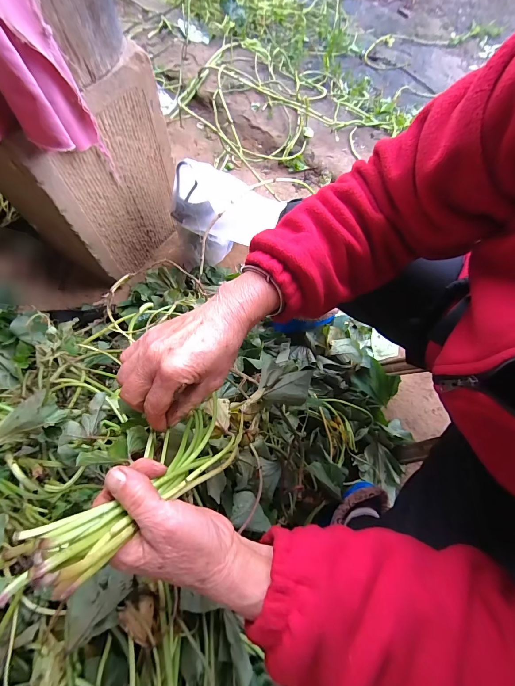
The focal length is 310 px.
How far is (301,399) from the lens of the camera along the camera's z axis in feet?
1.487

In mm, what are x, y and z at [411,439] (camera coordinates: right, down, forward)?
(326, 203, 682)

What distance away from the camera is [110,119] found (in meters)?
0.461

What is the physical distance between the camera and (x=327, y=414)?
26.27 inches

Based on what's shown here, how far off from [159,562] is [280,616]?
8.2cm

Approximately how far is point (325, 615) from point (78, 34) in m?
0.625

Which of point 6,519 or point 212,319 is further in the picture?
point 6,519

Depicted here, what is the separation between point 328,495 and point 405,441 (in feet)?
0.726

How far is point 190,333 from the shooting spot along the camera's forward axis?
9.70 inches

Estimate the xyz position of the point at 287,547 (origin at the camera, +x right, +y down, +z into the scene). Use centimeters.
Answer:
(2.1, 14.3, 22.8)

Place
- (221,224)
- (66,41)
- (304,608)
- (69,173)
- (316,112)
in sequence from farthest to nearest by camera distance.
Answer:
(316,112)
(221,224)
(69,173)
(66,41)
(304,608)

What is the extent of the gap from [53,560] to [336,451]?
567mm

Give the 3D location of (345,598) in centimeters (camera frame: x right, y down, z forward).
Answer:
(5.5, 16.0, 20.7)

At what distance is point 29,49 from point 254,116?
29.99 inches

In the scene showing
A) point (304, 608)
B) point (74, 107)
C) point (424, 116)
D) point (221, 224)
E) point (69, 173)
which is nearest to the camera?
point (304, 608)

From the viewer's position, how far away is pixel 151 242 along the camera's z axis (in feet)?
2.407

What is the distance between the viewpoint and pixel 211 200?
55.0 cm

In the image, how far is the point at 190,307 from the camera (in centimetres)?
62.7

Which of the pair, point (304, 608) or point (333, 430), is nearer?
point (304, 608)

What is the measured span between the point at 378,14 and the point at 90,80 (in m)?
1.987

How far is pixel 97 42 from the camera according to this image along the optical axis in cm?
38.6

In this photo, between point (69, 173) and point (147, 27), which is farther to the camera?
point (147, 27)

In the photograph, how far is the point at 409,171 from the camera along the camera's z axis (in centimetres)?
23.8
